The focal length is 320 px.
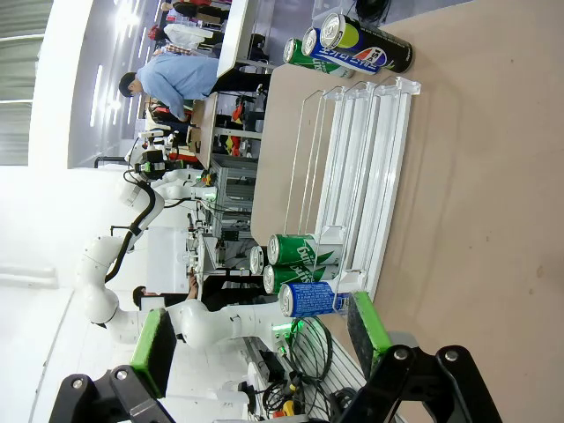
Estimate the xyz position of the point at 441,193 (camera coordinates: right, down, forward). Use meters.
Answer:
(0.204, -0.032, 0.382)

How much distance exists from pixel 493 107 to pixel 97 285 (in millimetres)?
1114

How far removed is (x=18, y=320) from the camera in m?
2.71

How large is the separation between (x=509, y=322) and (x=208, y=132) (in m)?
2.37

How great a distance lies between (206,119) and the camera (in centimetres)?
244.5

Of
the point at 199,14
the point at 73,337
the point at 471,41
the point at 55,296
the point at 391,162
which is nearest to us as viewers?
the point at 471,41

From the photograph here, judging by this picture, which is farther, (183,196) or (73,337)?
(73,337)

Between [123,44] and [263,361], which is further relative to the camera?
[123,44]

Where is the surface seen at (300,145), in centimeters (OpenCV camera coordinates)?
(4.2, -18.2, 79.6)

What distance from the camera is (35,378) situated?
2117mm

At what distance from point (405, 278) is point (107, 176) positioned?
3992mm

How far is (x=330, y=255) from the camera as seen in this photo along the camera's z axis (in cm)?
56.1

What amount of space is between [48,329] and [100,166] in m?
2.28

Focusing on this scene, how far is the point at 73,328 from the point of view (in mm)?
2922

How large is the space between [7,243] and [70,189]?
1.28 metres

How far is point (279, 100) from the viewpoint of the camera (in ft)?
3.11

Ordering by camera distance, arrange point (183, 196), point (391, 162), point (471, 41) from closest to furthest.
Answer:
point (471, 41) → point (391, 162) → point (183, 196)

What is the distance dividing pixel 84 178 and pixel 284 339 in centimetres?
360.8

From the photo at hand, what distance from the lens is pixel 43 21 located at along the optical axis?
110.27 inches

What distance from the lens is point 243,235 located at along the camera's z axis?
9.459 feet

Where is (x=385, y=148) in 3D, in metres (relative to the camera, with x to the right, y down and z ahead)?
(0.161, -0.109, 0.481)

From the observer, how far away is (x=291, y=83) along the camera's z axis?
2.845 feet

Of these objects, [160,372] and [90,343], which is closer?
[160,372]
